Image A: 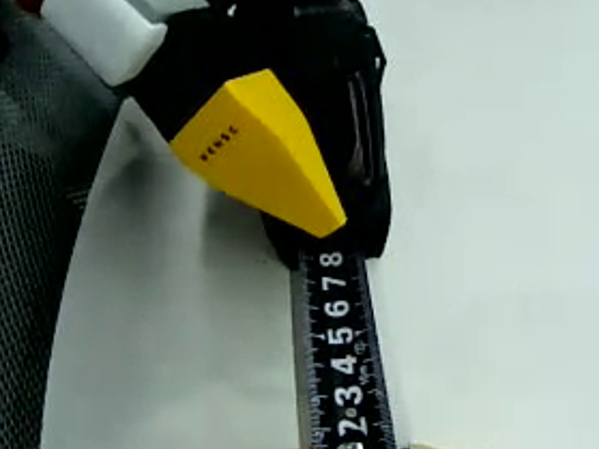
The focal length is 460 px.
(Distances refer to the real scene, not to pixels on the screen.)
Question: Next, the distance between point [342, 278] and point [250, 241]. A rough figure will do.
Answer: Approx. 2 in.

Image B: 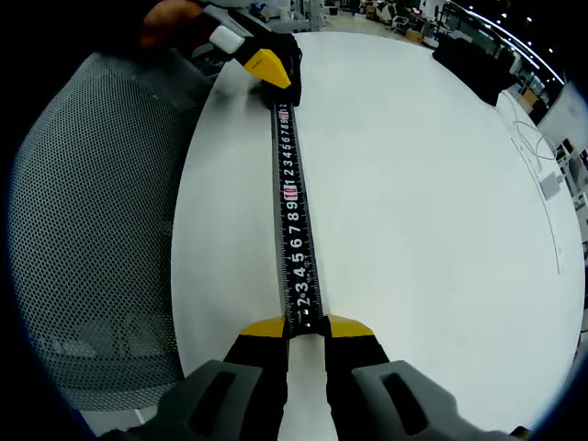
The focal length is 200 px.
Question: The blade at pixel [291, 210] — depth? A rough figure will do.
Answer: Approx. 5 in.

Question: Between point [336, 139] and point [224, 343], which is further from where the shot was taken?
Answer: Point [336, 139].

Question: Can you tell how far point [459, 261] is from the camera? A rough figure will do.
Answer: Approx. 5 in.

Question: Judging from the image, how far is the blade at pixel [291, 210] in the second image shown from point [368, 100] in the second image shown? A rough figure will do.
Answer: Approx. 7 in.

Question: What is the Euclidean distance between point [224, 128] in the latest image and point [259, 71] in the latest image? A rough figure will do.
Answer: Approx. 3 in.

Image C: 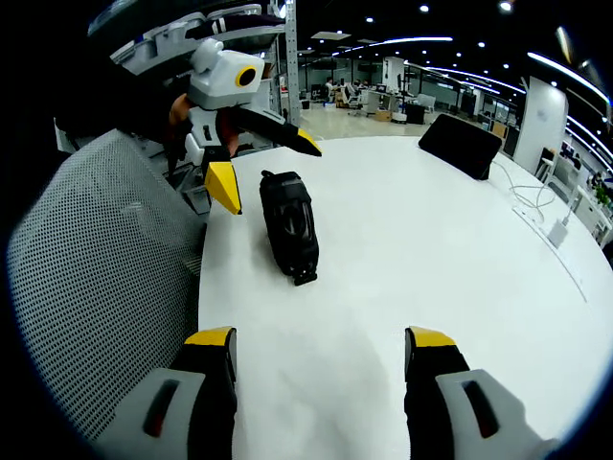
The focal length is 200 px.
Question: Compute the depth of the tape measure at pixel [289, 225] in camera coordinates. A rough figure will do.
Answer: Approx. 7 in.

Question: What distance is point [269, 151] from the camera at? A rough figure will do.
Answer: Approx. 19 in.

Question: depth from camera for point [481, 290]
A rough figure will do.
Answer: Approx. 7 in.

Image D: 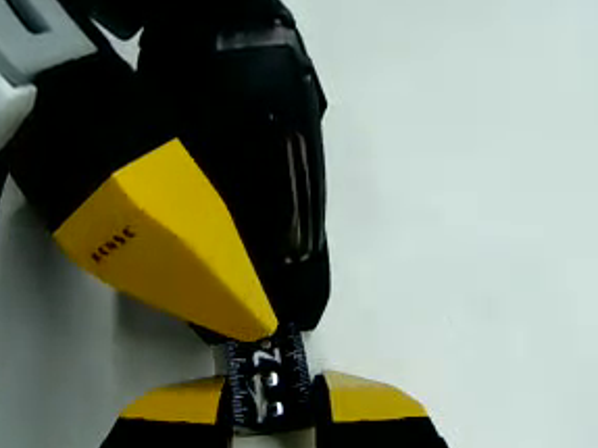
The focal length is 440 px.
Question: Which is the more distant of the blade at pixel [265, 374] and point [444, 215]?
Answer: Point [444, 215].

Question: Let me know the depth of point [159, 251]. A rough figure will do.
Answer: Approx. 3 in.

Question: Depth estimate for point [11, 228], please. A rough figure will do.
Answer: Approx. 6 in.

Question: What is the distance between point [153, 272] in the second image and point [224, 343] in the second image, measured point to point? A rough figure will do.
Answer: Approx. 4 in.

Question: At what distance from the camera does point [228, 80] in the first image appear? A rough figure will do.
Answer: Approx. 4 in.

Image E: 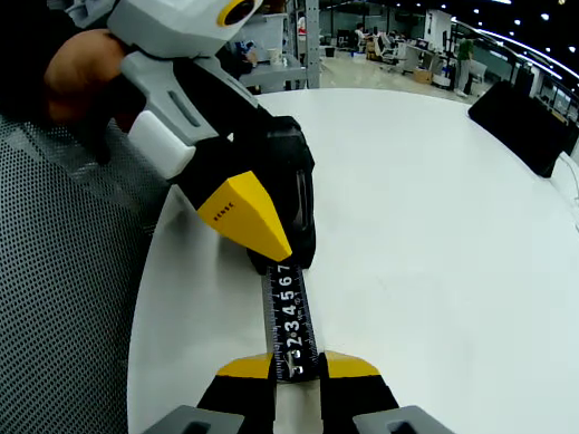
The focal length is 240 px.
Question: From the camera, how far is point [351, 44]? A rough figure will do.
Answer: Approx. 174 in.

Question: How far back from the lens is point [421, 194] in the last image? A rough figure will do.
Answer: Approx. 8 in.

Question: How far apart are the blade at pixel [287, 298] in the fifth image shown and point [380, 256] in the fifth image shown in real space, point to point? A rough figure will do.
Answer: Approx. 3 in.

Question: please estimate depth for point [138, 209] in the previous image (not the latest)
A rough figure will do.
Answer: Approx. 3 in.

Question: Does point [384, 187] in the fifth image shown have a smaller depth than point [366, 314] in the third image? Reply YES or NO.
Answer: NO.

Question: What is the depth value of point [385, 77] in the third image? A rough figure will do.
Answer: Approx. 165 in.

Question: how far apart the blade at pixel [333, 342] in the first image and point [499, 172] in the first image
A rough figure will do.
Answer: Approx. 4 in.

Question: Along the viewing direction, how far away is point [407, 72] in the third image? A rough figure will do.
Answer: Approx. 152 in.

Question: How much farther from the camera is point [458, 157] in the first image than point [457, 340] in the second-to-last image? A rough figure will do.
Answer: 2 in.

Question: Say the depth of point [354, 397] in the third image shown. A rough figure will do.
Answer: Approx. 5 in.

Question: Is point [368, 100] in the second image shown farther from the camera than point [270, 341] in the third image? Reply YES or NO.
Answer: YES.

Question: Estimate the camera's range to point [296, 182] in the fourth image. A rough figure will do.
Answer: Approx. 4 in.

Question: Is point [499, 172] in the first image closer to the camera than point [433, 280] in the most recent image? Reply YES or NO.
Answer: NO.

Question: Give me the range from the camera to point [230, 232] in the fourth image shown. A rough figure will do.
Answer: Approx. 3 in.

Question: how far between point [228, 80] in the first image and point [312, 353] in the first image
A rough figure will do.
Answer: Approx. 3 in.

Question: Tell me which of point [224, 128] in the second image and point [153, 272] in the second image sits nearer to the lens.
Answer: Point [153, 272] in the second image.

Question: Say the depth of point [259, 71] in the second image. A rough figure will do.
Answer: Approx. 5 in.

